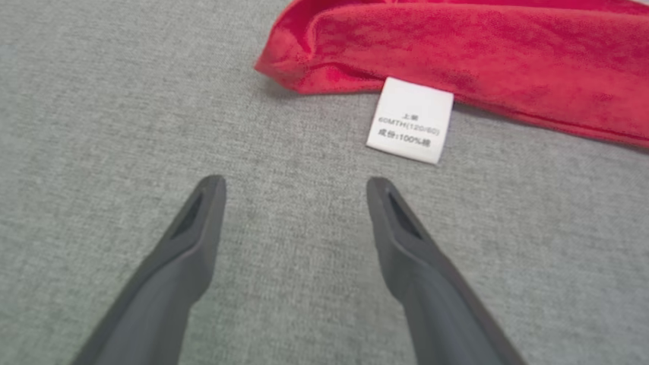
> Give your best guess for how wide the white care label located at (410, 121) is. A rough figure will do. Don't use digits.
three centimetres
